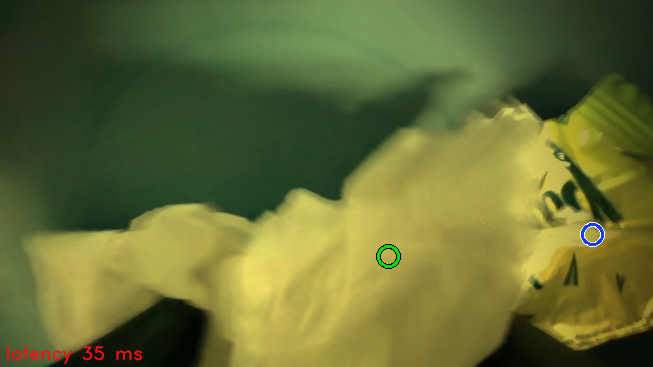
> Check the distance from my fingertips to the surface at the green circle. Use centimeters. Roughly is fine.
3
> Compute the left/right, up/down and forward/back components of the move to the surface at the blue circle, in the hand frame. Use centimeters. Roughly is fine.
right by 8, up by 1, forward by 1
